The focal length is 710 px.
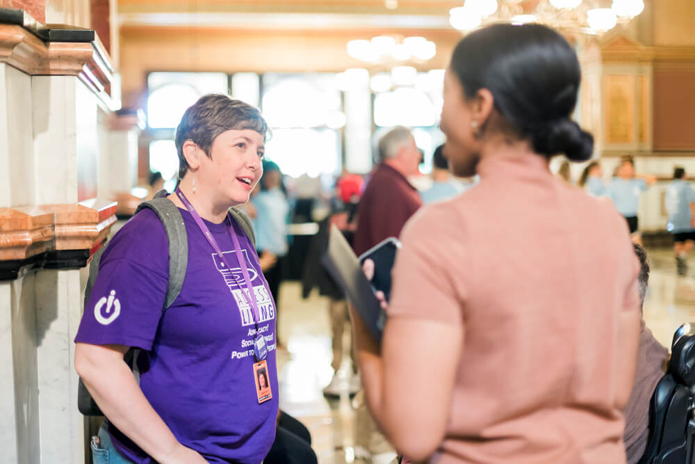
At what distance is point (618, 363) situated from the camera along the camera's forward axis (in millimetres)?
1159

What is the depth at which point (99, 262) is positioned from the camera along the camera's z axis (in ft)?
5.59

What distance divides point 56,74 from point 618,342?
5.39ft

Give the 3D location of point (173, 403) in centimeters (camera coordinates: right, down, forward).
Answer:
(-40, 40, 165)

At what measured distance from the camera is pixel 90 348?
5.07ft

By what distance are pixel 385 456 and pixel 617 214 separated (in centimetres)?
337

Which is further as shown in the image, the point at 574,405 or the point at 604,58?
the point at 604,58

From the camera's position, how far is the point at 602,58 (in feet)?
51.1

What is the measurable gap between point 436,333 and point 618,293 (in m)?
0.32

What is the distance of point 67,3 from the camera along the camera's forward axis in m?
2.34

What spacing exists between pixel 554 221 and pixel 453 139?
0.20m

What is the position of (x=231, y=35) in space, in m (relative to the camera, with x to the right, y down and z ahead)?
(-2.90, -4.89, 17.75)

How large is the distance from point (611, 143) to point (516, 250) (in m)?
16.0

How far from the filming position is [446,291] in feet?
3.18

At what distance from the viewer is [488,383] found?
1012 millimetres

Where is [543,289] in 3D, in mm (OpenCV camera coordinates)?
(275, 80, 1002)

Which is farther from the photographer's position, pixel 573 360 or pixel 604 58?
pixel 604 58

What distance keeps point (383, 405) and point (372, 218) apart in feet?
11.3

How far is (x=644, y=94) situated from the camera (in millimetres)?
15906

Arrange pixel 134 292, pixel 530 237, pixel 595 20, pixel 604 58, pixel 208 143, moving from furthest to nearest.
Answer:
pixel 604 58
pixel 595 20
pixel 208 143
pixel 134 292
pixel 530 237

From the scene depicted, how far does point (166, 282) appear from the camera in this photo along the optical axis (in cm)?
164

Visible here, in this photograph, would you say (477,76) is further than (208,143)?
No

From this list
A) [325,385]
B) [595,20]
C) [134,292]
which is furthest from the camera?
[595,20]
